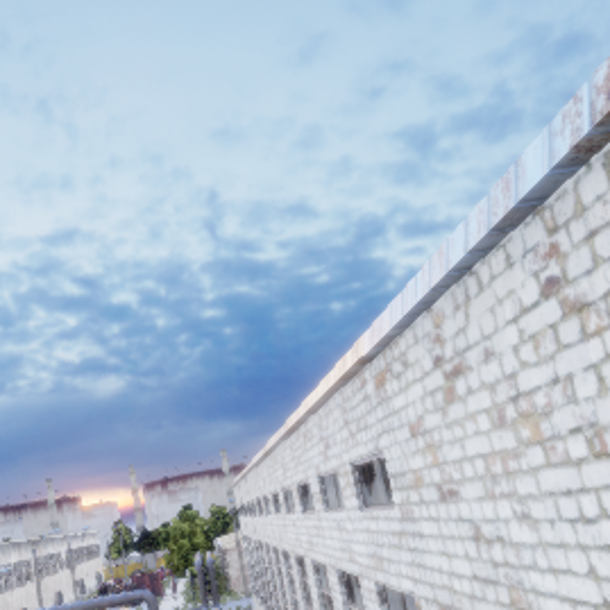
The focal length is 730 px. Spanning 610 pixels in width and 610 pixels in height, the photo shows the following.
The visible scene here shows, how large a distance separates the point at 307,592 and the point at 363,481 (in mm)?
14003

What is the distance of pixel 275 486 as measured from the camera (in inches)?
1197

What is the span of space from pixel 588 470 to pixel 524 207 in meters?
2.37

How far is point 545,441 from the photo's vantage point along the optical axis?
7126mm

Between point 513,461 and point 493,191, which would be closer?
point 493,191

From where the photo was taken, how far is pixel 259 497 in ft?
131

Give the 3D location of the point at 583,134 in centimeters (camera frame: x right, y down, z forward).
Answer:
(194, -115, 544)

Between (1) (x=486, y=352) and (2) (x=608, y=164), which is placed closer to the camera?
(2) (x=608, y=164)

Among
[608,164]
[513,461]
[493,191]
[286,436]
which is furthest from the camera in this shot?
[286,436]

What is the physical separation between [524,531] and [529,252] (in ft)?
9.93

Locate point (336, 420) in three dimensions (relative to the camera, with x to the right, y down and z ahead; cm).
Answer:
(66, 271, 1634)

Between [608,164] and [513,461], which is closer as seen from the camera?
[608,164]

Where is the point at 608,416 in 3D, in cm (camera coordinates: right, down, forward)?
(244, 95, 606)

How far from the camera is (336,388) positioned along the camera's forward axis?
1531cm

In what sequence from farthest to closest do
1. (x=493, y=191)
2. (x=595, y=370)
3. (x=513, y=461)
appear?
1. (x=513, y=461)
2. (x=493, y=191)
3. (x=595, y=370)

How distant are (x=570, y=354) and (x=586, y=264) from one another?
0.86m

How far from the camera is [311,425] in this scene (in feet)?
64.2

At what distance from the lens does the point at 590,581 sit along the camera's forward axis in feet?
21.7

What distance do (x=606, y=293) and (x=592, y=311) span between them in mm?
251

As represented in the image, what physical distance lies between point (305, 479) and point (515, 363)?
613 inches

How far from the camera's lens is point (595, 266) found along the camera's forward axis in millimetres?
6012

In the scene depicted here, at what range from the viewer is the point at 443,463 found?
9967mm

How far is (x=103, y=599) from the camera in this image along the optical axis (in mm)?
40105
